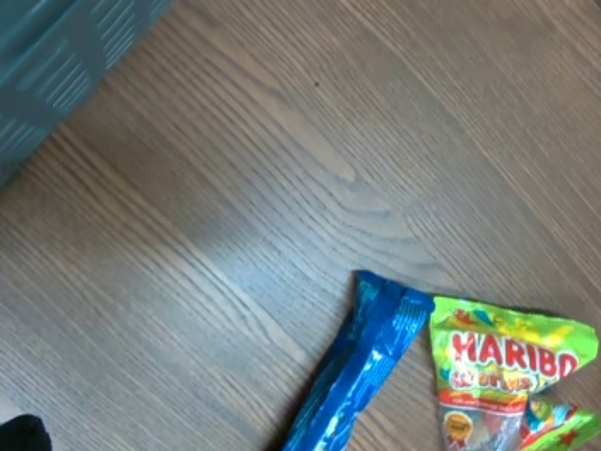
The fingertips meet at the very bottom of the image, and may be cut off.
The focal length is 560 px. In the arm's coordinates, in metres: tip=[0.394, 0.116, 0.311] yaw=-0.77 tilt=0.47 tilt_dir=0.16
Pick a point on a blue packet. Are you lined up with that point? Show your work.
Blue packet: pixel (391, 310)
Spot straight below the gripper: (202, 264)
Offset right in the picture ≈ 0.125 m
Offset up in the picture ≈ -0.030 m
Picture right, in the arm's axes = (cos(yaw), sin(yaw)) = (cos(-0.77), sin(-0.77)) = (0.718, -0.696)
Picture up, in the arm's axes = (-sin(yaw), cos(yaw)) = (0.696, 0.718)
Move = offset right * picture right + offset up * picture up = 0.125 * (0.718, -0.696) + (-0.030) * (0.696, 0.718) = (0.069, -0.109) m
Goal = tip + move = (0.394, 0.116) + (0.069, -0.109) = (0.463, 0.007) m
Distance to move = sqrt(0.069^2 + (-0.109)^2) = 0.129 m
Lined up (within 0.02 m)? 0.129 >= 0.02, so no
